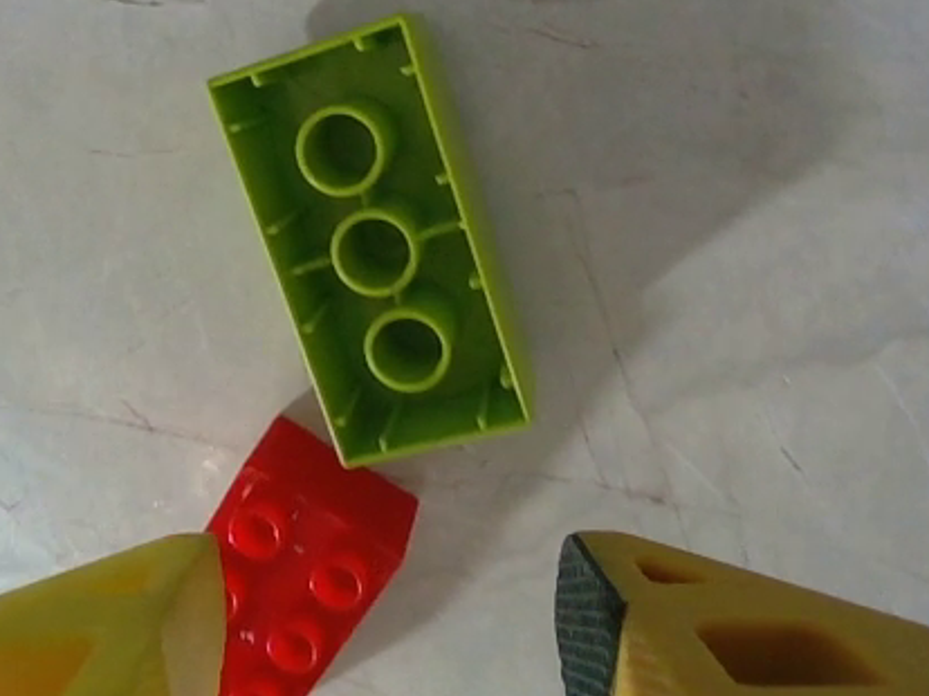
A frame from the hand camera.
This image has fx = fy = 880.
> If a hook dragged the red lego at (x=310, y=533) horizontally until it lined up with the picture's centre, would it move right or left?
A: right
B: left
A
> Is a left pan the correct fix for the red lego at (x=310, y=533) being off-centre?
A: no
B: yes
B
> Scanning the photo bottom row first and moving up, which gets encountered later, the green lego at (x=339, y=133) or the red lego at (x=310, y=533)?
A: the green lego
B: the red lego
A
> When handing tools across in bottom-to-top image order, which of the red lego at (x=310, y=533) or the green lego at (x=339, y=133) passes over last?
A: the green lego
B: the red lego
A
